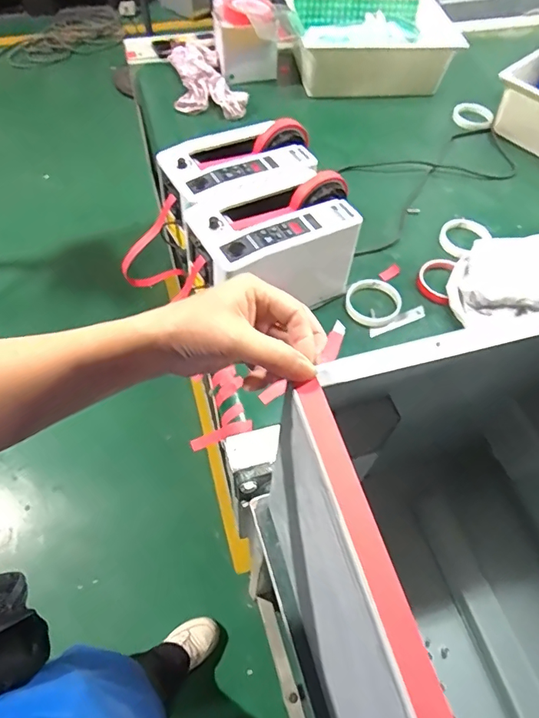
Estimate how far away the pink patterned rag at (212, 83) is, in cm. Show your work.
Edges: (175, 101), (248, 101)
Physical size ≈ 16.5 cm
Size in pixels = 248 - 175 = 73 px
Focal length ≈ 470 px
Depth = focal length * physical size / size in pixels = 470 * 16.5 / 73 = 106.2 cm
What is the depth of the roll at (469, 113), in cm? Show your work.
Edges: (451, 117), (494, 117)
Physical size ≈ 9.5 cm
Size in pixels = 494 - 451 = 43 px
Depth = focal length * physical size / size in pixels = 470 * 9.5 / 43 = 103.8 cm
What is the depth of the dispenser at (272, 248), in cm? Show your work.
Edges: (184, 221), (362, 221)
Physical size ≈ 26.2 cm
Size in pixels = 362 - 184 = 178 px
Depth = focal length * physical size / size in pixels = 470 * 26.2 / 178 = 69.2 cm
